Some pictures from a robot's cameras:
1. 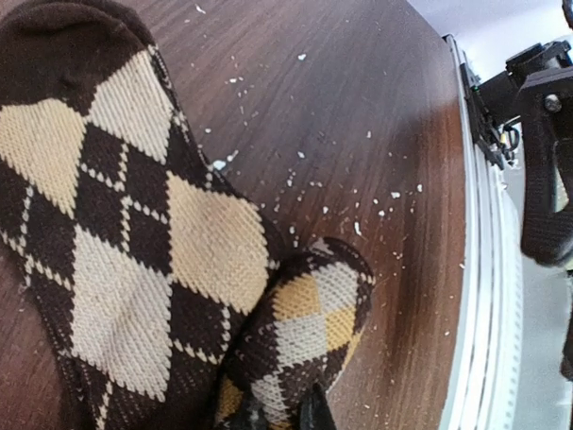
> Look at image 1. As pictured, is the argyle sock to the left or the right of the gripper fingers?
Left
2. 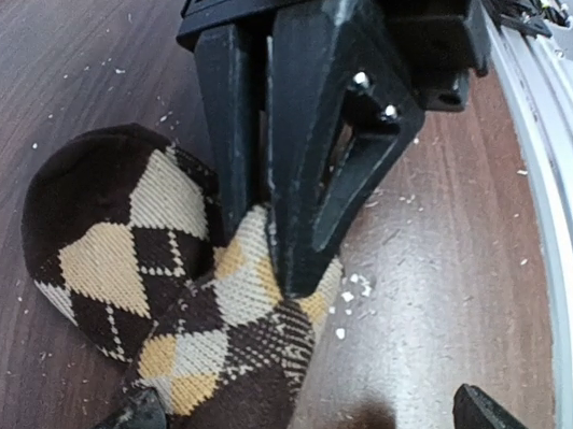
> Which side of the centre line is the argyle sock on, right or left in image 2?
Left
